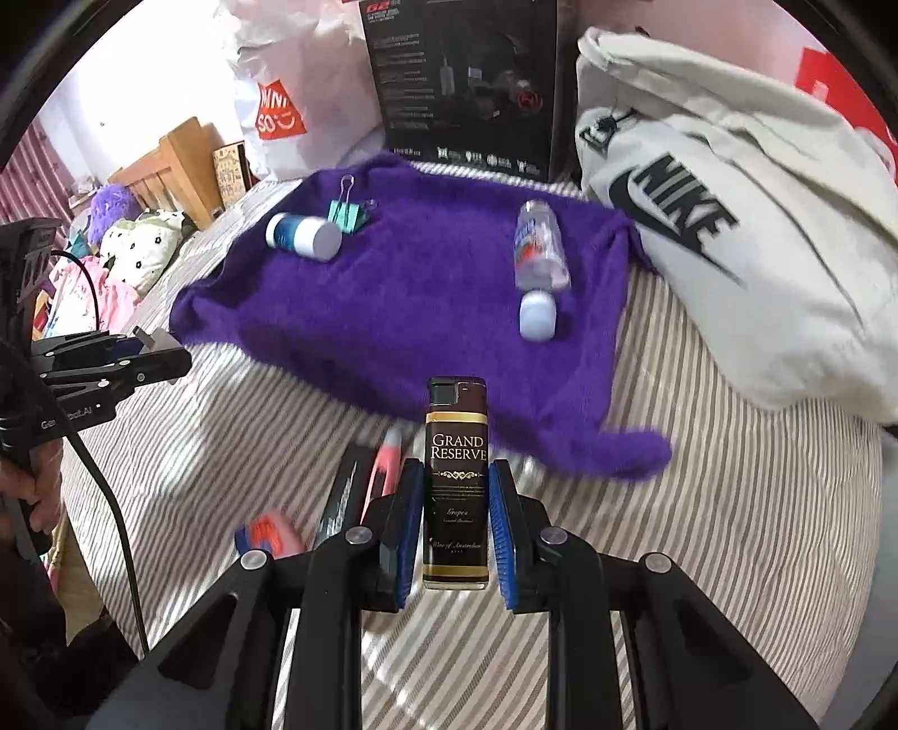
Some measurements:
How big is the small white cap near (x=537, y=305) along its longest side? Use millimetres.
=> About 32 millimetres.
Checking: how far is the small white cap near (x=537, y=305) from my camera right now? Use millimetres.
=> About 205 millimetres.
Q: distance between the small white cap near (x=537, y=305) and the striped sheet near (x=743, y=465)? Use millimetres.
=> About 178 millimetres.
